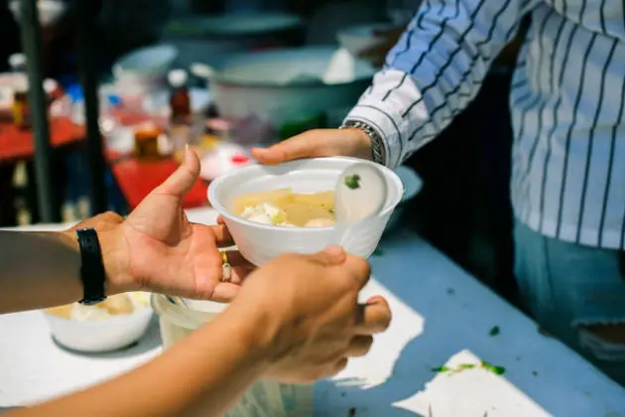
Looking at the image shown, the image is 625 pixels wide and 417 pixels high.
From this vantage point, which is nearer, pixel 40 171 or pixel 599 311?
pixel 599 311

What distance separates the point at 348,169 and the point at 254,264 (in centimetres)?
22

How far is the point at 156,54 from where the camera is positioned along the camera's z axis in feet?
11.7

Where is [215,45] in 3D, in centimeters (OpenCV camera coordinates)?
(-49, -82, 335)

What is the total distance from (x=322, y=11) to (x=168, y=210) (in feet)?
10.9

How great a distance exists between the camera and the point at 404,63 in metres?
1.53

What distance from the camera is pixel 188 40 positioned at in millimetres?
3416

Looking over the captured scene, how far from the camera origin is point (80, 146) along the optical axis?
2.91 metres

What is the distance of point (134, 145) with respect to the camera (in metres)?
2.64

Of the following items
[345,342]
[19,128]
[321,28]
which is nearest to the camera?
[345,342]

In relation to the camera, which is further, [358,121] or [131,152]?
[131,152]

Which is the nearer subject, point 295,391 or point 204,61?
point 295,391

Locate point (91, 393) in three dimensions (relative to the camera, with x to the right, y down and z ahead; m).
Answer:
(-0.24, 0.20, 0.72)

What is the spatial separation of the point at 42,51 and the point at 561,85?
1.63 meters

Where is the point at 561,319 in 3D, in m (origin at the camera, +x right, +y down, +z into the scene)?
(0.62, 0.28, 1.67)

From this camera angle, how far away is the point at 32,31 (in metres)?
2.11

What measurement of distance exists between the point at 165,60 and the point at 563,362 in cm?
272

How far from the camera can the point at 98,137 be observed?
238cm

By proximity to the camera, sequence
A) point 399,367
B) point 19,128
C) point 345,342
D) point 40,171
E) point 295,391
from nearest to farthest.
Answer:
point 345,342
point 295,391
point 399,367
point 40,171
point 19,128

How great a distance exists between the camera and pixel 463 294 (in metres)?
1.60

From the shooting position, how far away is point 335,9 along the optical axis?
4.16 m

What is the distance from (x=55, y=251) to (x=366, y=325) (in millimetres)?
586

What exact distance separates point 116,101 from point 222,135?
787 millimetres
